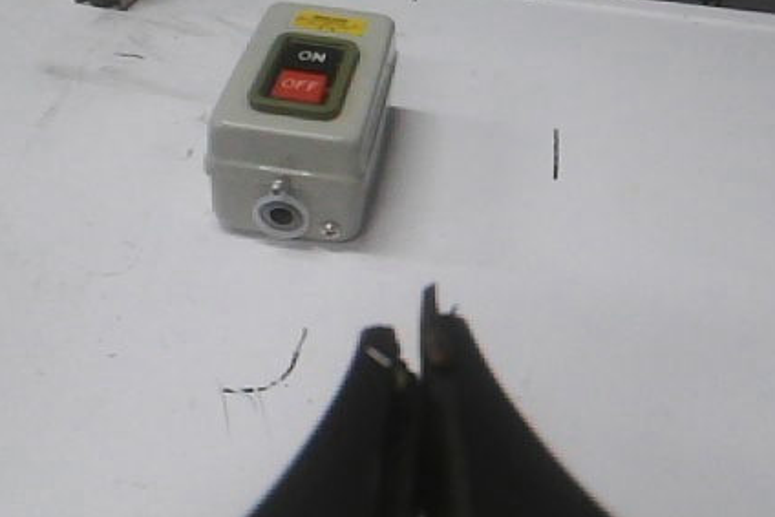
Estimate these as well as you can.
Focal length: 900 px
Prompt: Left or right of the claw is the grey switch box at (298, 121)?
Response: left

Prompt: After a 93 mm push forward along its pointing axis, is the end effector still shy of the grey switch box?
Response: Yes.

